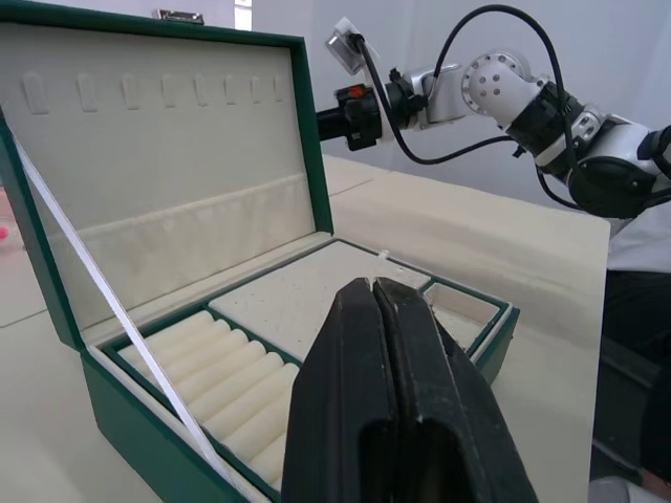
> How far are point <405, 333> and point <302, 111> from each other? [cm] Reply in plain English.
Point <405, 333> and point <302, 111> are 30.6 centimeters apart.
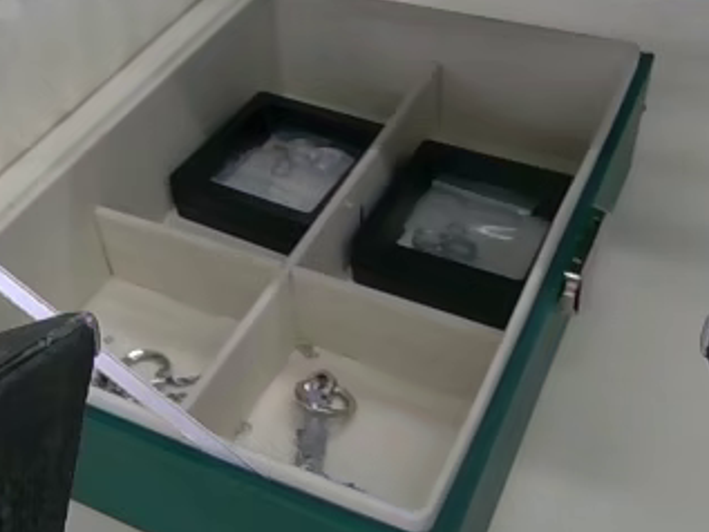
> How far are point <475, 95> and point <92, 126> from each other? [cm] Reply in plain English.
Point <475, 95> and point <92, 126> are 15.4 centimeters apart.
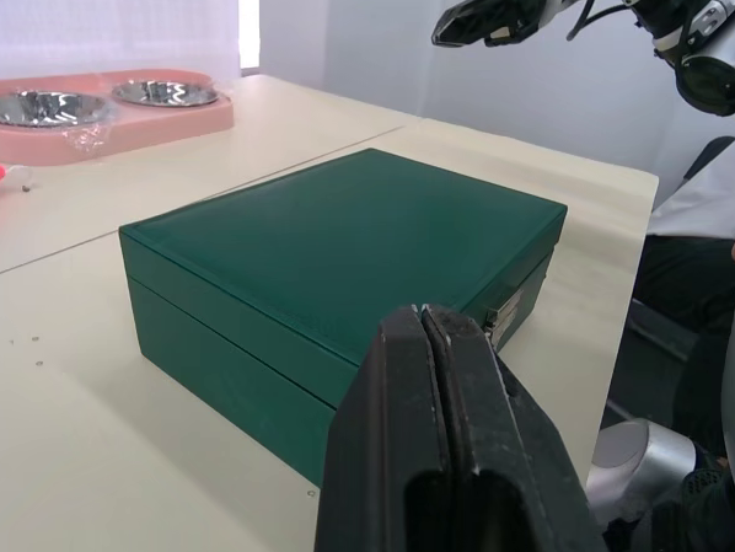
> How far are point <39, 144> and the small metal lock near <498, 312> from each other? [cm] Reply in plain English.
Point <39, 144> and the small metal lock near <498, 312> are 49.3 centimeters apart.
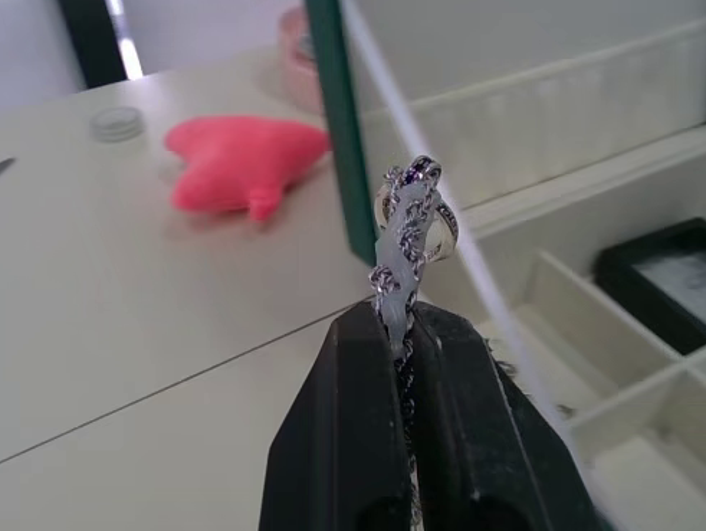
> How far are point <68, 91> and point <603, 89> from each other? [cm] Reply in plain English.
Point <68, 91> and point <603, 89> are 65.8 centimeters apart.
